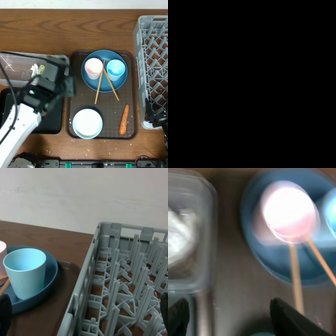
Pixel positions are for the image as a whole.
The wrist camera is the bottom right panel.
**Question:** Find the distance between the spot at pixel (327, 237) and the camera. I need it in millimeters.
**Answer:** approximately 245 mm

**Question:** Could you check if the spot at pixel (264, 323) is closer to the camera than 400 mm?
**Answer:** yep

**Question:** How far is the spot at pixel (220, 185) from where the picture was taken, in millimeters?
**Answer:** approximately 272 mm

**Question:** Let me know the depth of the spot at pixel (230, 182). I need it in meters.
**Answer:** approximately 0.280 m

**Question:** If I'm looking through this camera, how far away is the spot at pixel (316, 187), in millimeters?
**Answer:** approximately 297 mm

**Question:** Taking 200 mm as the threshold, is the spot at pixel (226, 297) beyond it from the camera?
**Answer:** yep

